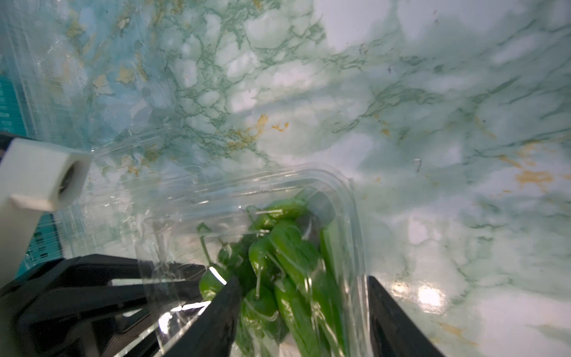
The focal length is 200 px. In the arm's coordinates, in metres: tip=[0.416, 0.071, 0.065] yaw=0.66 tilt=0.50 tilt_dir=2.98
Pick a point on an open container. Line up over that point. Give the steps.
Open container: pixel (352, 216)
Spot straight below the gripper: (302, 277)
Error right in the picture: about 0.021 m
Error up in the picture: about 0.020 m
Picture right, in the arm's axes = (cos(yaw), sin(yaw)) = (cos(0.66), sin(0.66)) = (0.790, 0.613)
Picture up, in the arm's axes = (-sin(yaw), cos(yaw)) = (-0.613, 0.790)
Move = error right * picture right + error up * picture up = 0.021 * (0.790, 0.613) + 0.020 * (-0.613, 0.790) = (0.004, 0.029) m
Target = tip + move = (0.416, 0.071) + (0.004, 0.029) = (0.420, 0.100) m
Length of the move = sqrt(0.004^2 + 0.029^2) = 0.029 m
Lined up before the move (within 0.02 m)? 0.029 >= 0.02, so no
